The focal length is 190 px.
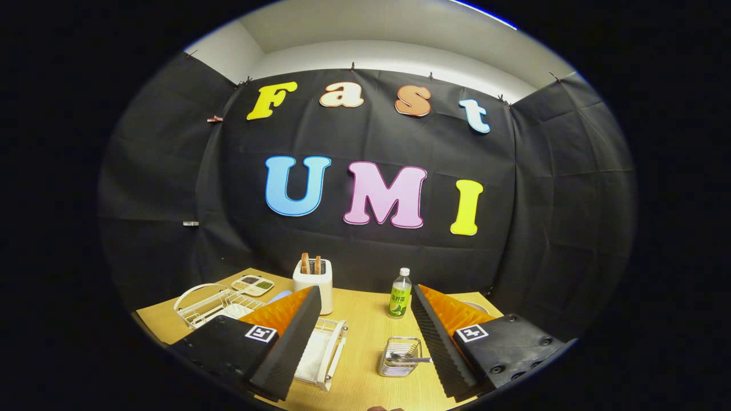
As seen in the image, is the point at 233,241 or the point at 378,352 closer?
the point at 378,352

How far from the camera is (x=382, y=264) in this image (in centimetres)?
79.0

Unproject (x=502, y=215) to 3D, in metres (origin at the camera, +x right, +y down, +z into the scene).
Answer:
(0.700, 0.013, 0.822)

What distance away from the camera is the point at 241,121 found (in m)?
0.760

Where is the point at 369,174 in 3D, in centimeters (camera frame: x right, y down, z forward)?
(-0.8, -19.2, 78.6)

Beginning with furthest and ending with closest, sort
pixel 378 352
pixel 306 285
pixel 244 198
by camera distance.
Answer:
pixel 244 198
pixel 306 285
pixel 378 352

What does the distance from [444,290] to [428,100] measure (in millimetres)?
1137

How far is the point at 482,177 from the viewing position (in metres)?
0.811

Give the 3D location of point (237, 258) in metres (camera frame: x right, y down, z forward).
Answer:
(-0.712, 0.275, 0.784)

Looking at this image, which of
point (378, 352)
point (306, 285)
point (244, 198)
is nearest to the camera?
point (378, 352)

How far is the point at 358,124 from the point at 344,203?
437mm

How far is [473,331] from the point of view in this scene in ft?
0.204

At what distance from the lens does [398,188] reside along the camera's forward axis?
31.11 inches

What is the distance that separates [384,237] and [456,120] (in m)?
0.787

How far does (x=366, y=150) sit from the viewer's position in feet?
2.591

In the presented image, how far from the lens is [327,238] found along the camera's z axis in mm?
780

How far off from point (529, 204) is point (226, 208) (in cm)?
161.5

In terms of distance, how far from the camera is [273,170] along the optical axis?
769mm

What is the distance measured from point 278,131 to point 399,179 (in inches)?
26.15

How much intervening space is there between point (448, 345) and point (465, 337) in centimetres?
1.0

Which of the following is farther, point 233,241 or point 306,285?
point 233,241

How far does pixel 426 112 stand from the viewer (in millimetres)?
796

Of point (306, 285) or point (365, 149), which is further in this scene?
point (365, 149)
